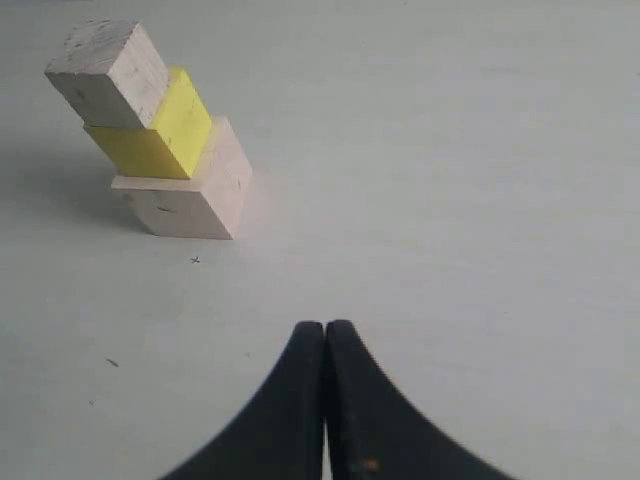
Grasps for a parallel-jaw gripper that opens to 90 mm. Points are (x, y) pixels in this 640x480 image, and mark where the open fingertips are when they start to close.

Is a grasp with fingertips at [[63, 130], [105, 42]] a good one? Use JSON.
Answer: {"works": true}

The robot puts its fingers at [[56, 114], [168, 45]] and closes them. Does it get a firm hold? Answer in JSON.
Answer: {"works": true}

